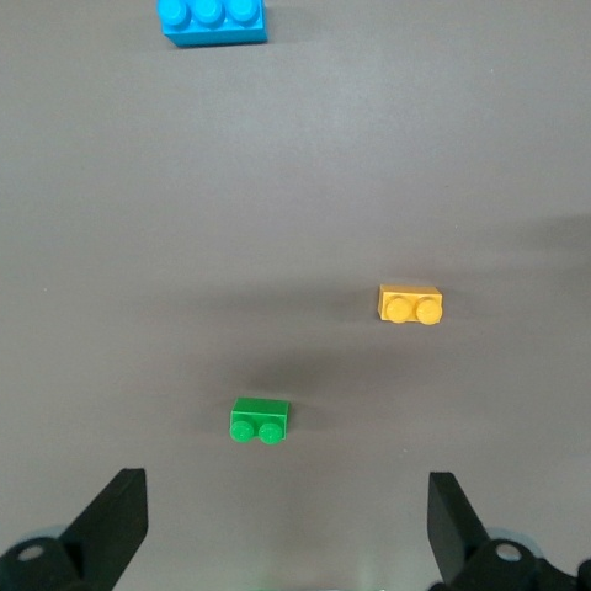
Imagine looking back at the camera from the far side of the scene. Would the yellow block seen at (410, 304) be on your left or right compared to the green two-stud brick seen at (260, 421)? Left.
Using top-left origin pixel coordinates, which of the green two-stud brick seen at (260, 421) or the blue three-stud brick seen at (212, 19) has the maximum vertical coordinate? The green two-stud brick.
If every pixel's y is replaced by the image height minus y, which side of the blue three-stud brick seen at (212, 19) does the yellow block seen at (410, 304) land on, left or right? Right.
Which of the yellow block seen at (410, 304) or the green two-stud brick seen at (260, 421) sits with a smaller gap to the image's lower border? The green two-stud brick.
